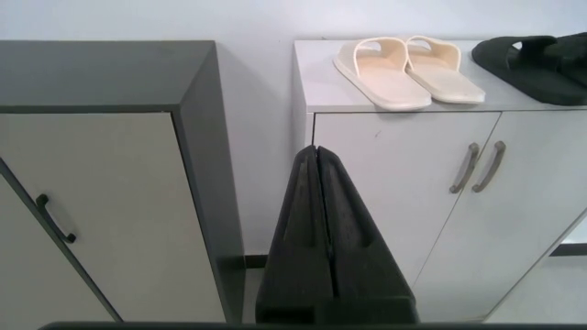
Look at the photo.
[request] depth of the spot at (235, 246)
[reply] Approximately 75.0 centimeters
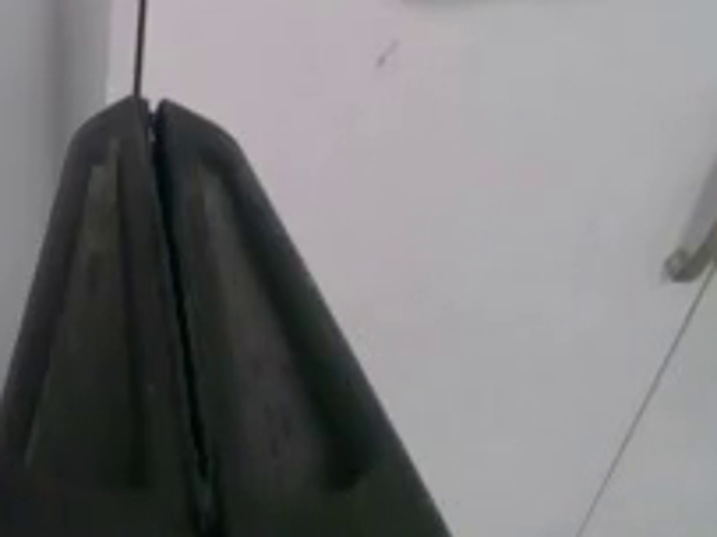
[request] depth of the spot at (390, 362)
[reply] Approximately 49.0 centimeters
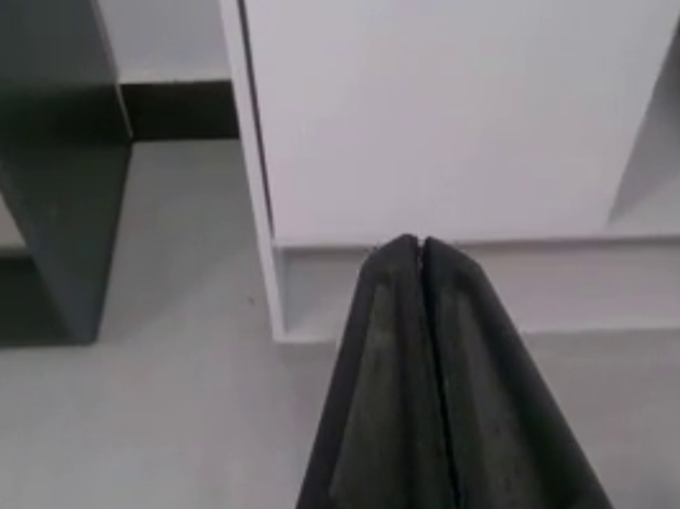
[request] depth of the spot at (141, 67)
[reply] Approximately 76.8 centimeters
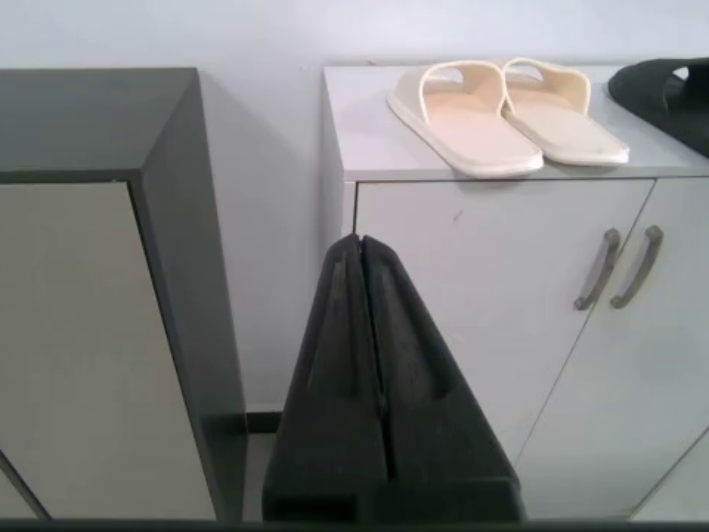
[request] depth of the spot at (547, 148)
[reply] Approximately 35.7 centimeters
